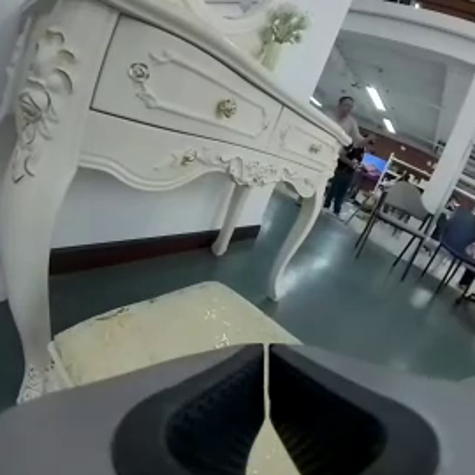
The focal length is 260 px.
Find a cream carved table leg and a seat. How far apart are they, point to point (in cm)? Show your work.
Cream carved table leg: pixel (217, 248), depth ≈ 133.9 cm
Seat: pixel (405, 197), depth ≈ 237.1 cm
Offset in the image plane ≈ 166.1 cm
Depth offset = 237.1 − 133.9 = 103.2 cm
Straight-line distance = √(offset in the image plane² + depth offset²) = √(166.1² + 103.2²) = 195.5 cm
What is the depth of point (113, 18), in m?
0.249
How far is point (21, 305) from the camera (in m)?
0.297
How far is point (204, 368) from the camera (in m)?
0.084
